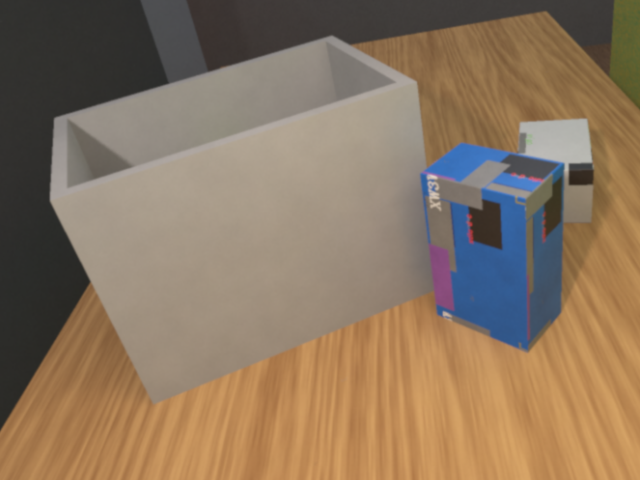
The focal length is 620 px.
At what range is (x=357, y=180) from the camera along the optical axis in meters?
0.53

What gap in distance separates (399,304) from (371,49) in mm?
860

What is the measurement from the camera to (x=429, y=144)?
2.956ft

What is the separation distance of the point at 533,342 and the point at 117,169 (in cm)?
44.6

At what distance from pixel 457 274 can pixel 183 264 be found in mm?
236

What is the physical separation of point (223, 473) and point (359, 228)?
23.6cm

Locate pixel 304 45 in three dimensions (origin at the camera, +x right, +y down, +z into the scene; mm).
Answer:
(-16, -208, 659)

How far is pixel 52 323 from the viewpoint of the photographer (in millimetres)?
913

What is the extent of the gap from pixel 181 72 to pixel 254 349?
1893 millimetres

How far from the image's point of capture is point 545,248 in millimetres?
497

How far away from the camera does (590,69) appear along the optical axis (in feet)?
3.33

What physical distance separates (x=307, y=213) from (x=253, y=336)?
13.0 cm

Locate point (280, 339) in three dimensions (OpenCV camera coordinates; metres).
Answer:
(-0.037, 0.095, 0.586)

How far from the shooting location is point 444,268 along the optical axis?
549mm

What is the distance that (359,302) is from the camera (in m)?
0.60

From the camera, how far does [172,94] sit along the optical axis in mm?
632

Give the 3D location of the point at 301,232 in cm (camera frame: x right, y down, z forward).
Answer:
(-1.6, -0.7, 53.8)

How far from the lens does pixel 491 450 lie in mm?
459
